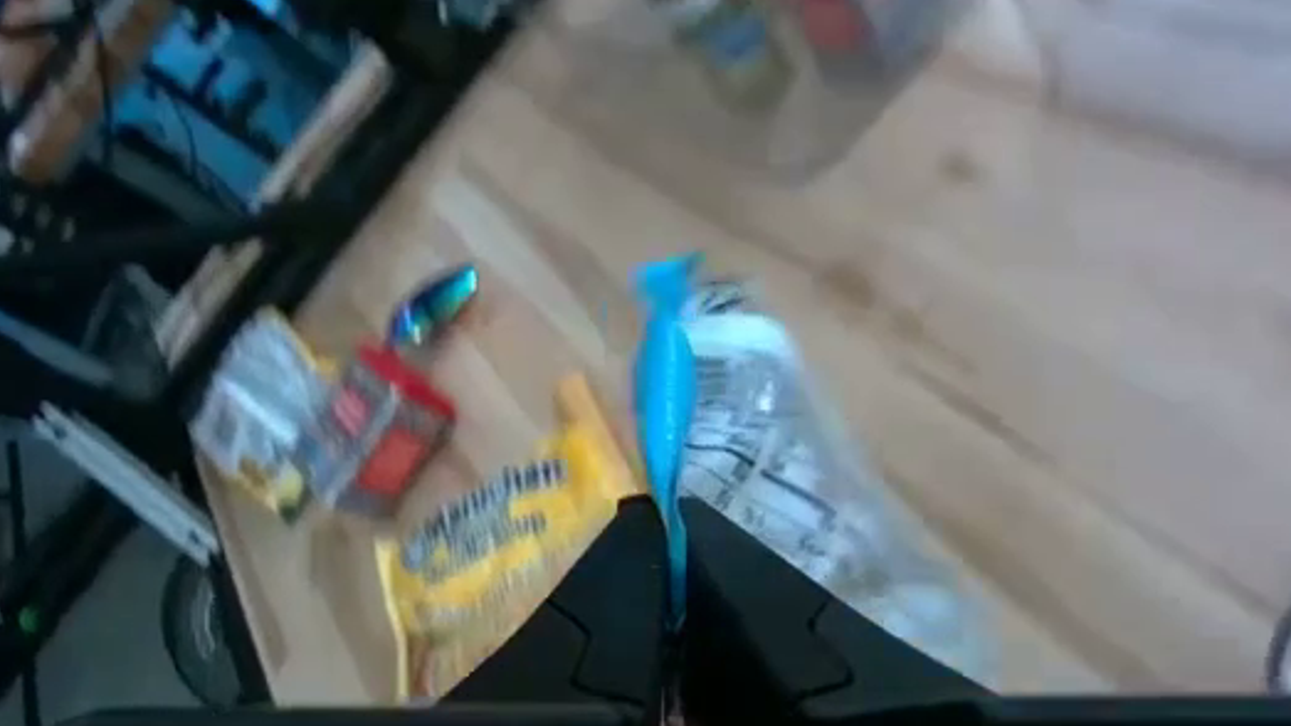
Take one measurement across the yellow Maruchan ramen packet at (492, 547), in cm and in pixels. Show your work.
Real size ≈ 13.6 cm
Edges: (396, 631), (614, 442)
Size in the image = √((614 - 396)² + (631 - 442)²) = 289 px
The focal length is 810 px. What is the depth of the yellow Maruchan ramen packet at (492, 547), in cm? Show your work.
Distance from the camera = focal length · real size / size in the image = 810 · 13.6 / 289 = 38.1 cm
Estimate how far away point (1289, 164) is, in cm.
27.1
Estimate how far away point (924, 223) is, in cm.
34.3
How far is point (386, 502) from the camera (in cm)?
45.9
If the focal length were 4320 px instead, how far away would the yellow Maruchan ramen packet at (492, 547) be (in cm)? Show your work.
Distance from the camera = focal length · real size / size in the image = 4320 · 13.6 / 289 = 203.3 cm
